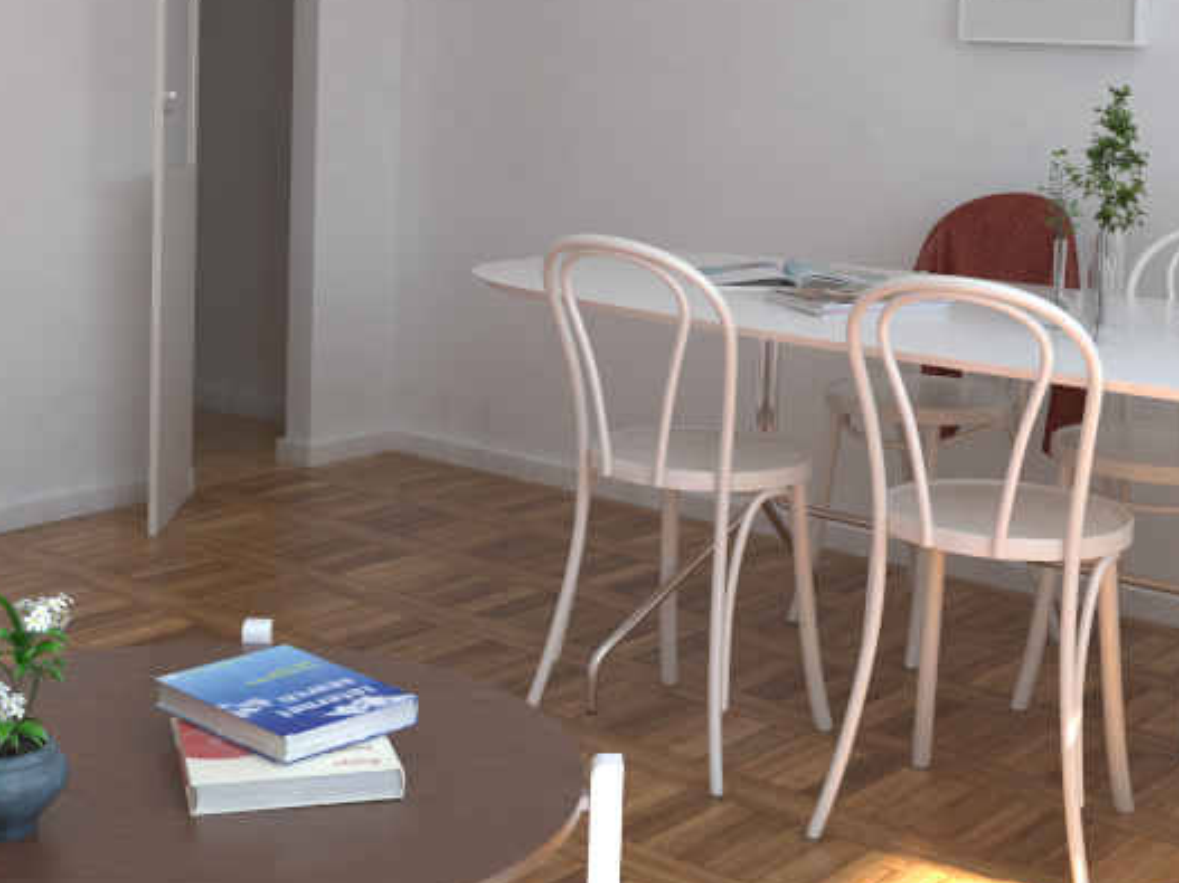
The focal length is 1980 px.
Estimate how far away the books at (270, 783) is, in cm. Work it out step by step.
Edge pixels: (181, 765), (401, 765)
True size ≈ 17.8 cm
Size in the image = 401 - 181 = 220 px
Distance from the camera = focal length · true size / size in the image = 1980 · 17.8 / 220 = 160.2 cm
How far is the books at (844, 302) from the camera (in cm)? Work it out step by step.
Edge pixels: (769, 300), (950, 307)
True size ≈ 32.8 cm
Size in the image = √((950 - 769)² + (307 - 300)²) = 181 px
Distance from the camera = focal length · true size / size in the image = 1980 · 32.8 / 181 = 358.8 cm
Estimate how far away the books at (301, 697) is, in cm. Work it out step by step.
Edge pixels: (156, 680), (415, 720)
True size ≈ 21.5 cm
Size in the image = √((415 - 156)² + (720 - 680)²) = 262 px
Distance from the camera = focal length · true size / size in the image = 1980 · 21.5 / 262 = 162.5 cm
